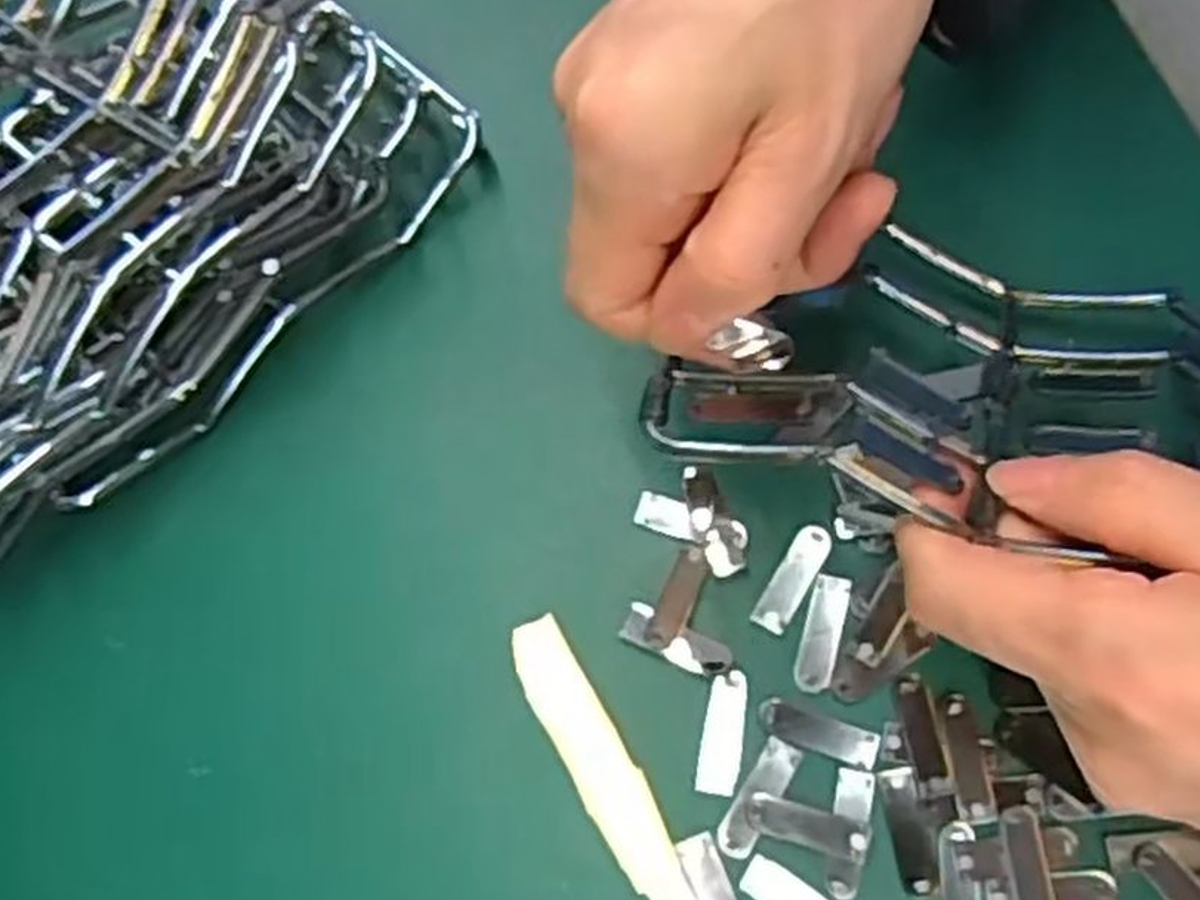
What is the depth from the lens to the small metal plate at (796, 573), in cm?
27.8
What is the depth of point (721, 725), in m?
0.264
